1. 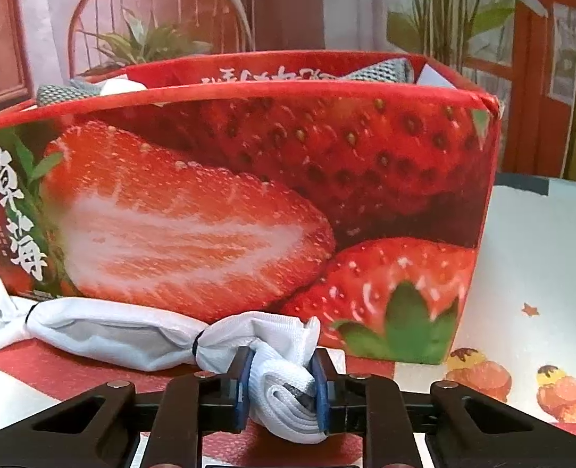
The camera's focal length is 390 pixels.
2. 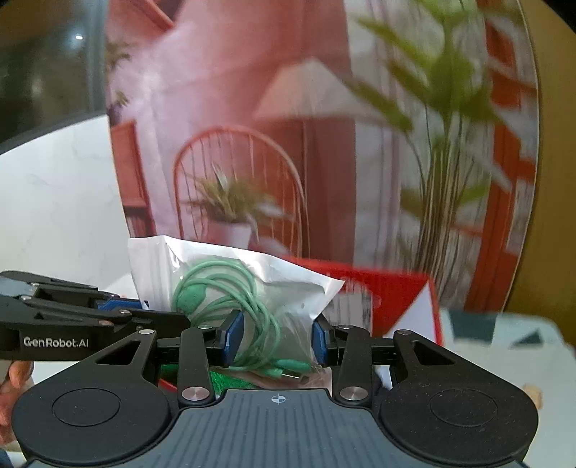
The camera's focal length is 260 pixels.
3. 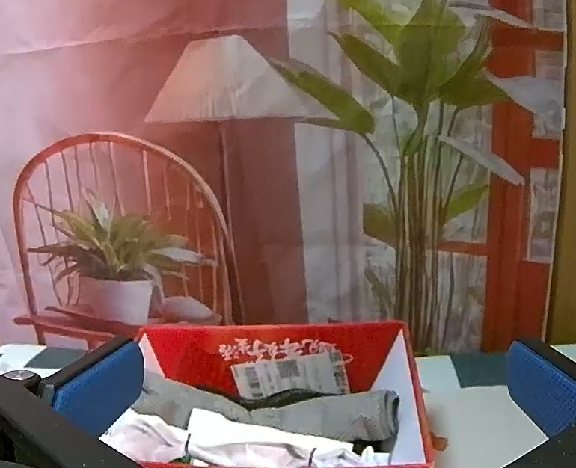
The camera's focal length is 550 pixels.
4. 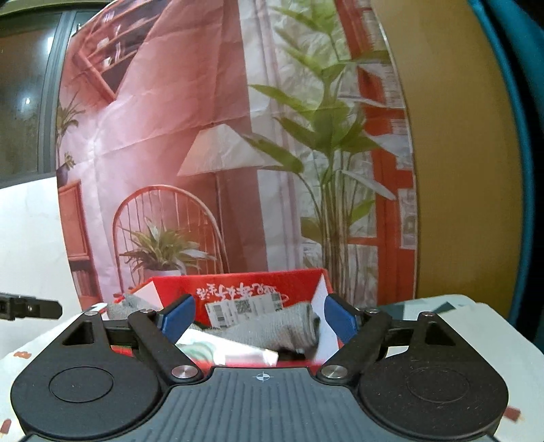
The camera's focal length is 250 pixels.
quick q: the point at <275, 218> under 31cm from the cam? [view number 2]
nope
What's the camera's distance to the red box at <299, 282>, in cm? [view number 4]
38.8cm
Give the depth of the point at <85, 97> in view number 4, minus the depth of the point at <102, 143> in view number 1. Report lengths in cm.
54.8cm
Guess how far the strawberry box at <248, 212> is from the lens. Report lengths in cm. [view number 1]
16.1cm
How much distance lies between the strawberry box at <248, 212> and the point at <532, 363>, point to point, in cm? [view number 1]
16.5cm
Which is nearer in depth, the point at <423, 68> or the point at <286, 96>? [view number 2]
the point at <423, 68>
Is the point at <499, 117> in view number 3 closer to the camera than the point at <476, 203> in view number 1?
nope
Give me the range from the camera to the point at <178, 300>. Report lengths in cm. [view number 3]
94.1cm
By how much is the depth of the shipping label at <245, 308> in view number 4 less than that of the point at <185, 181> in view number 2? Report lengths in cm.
32.3cm
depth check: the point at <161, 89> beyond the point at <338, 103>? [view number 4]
yep
